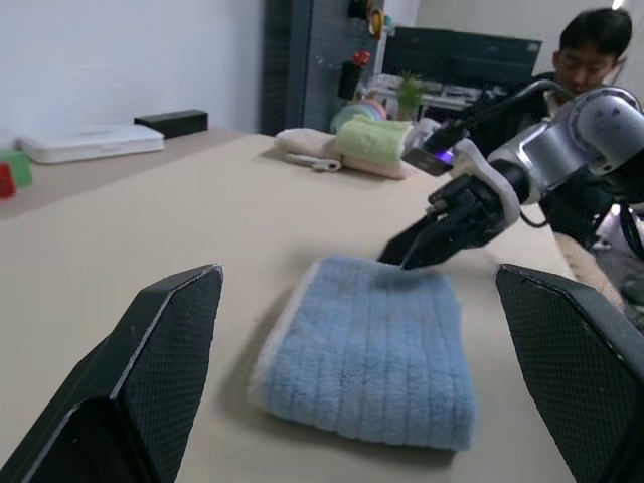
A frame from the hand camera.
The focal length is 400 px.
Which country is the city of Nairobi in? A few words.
Kenya, in East Africa

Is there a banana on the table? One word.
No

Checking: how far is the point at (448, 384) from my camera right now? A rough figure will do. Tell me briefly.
Its depth is about 9 inches.

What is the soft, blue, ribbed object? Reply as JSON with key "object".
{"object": "folded towel"}

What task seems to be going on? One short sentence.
Robot arms are folding or handling a towel on a table.

